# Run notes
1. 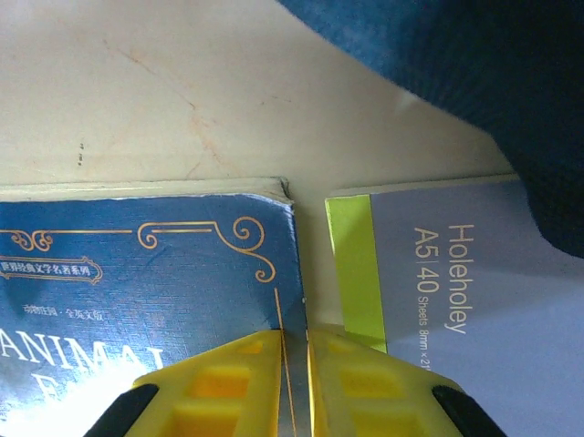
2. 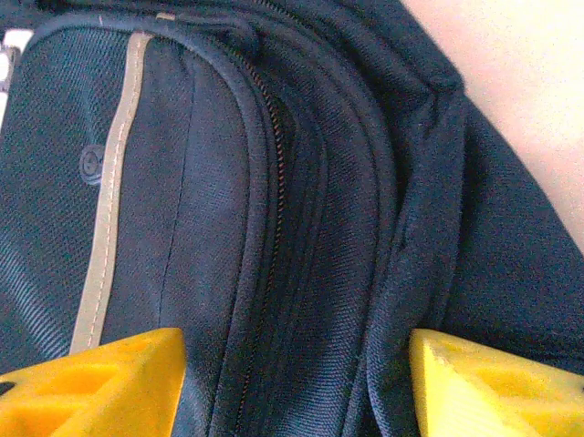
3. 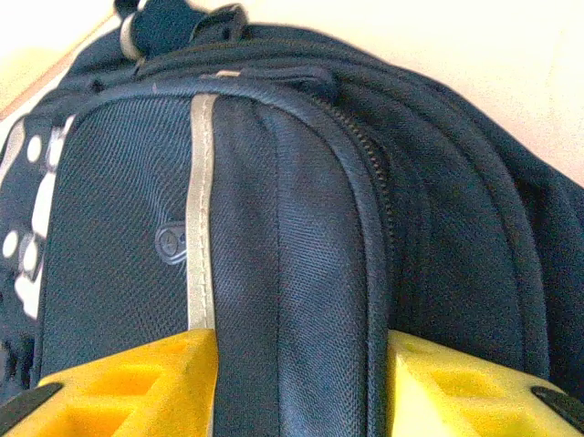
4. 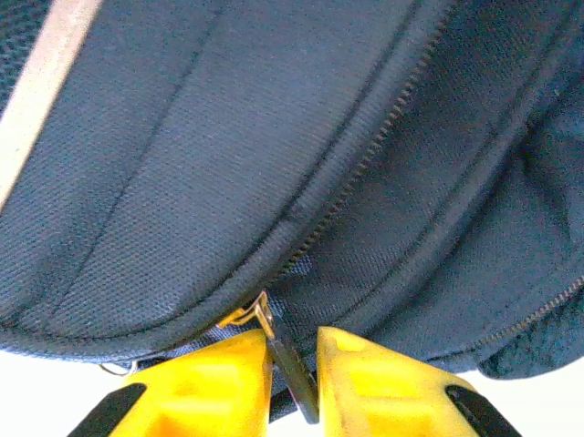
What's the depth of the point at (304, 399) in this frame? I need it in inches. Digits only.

3.4

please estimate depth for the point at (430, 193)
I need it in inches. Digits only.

3.9

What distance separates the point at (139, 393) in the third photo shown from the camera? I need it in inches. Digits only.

2.8

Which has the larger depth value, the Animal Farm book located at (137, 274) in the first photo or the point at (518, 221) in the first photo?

Animal Farm book located at (137, 274) in the first photo

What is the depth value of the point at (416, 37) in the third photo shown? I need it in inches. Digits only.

7.1

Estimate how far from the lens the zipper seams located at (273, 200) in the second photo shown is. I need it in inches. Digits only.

3.7

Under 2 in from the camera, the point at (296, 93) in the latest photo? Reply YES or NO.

NO

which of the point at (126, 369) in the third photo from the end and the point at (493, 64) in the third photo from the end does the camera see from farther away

point at (493, 64) in the third photo from the end

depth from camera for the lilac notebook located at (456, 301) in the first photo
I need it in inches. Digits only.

3.2

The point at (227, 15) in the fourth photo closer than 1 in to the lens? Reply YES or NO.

NO

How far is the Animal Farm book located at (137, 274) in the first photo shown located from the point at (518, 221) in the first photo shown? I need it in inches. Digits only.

3.5

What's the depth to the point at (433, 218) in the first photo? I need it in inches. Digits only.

2.9

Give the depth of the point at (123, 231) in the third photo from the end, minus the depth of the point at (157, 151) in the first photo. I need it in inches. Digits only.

0.8

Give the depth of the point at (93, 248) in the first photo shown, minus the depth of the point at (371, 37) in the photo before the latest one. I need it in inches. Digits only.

-4.0

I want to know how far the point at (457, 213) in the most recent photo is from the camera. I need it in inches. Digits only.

3.9

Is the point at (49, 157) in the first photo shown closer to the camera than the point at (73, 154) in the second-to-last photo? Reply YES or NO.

YES

